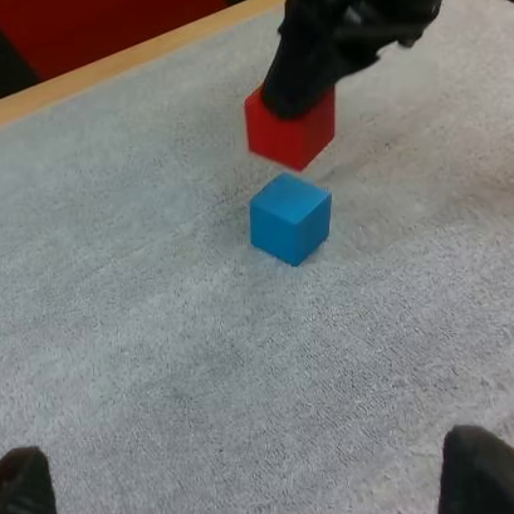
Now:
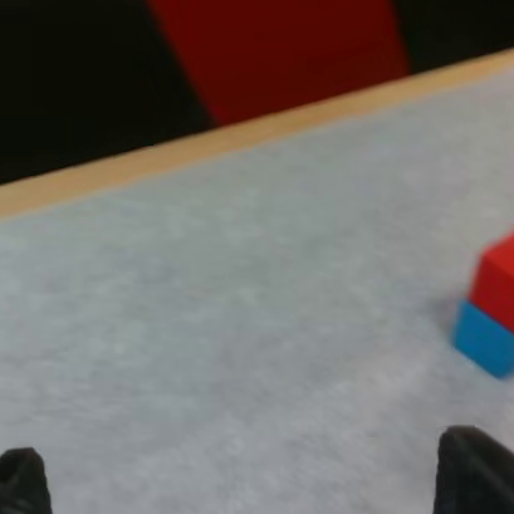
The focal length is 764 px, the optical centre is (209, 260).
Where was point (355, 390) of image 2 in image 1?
[168, 299]
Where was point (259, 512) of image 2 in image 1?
[85, 421]
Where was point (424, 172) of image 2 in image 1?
[222, 97]
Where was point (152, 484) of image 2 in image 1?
out of view
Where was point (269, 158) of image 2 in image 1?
[76, 105]
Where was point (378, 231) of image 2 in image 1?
[183, 156]
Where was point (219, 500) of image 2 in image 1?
[46, 419]
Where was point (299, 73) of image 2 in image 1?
[117, 27]
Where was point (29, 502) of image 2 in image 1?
on the gripper
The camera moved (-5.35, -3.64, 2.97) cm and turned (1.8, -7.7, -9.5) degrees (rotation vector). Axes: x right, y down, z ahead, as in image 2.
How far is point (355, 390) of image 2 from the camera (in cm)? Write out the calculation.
Same point in image 1: (168, 299)
Lens distortion: small
With the camera's turn undone = (168, 299) rotated by (-1.8, 7.7, 9.5) degrees = (263, 324)
Disparity in x = 263 − 355 = -92 px
Pixels from centre = 263 − 209 = 54 px
Depth = (focal length × move right − pixels from centre × move ahead) / disparity = (764 × (-5.35) − 54 × 2.97) / (-92) = (-4087.4 − 160.38) / (-92) = -4247.78 / (-92) = 46.2 cm
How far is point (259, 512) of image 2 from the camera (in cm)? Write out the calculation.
Same point in image 1: (85, 421)
Lens distortion: small
With the camera's turn undone = (85, 421) rotated by (-1.8, 7.7, 9.5) degrees = (161, 429)
Disparity in x = 161 − 259 = -98 px
Pixels from centre = 161 − 209 = -48 px
Depth = (focal length × move right − pixels from centre × move ahead) / disparity = (764 × (-5.35) − (-48) × 2.97) / (-98) = (-4087.4 − (-142.56)) / (-98) = -3944.84 / (-98) = 40.3 cm
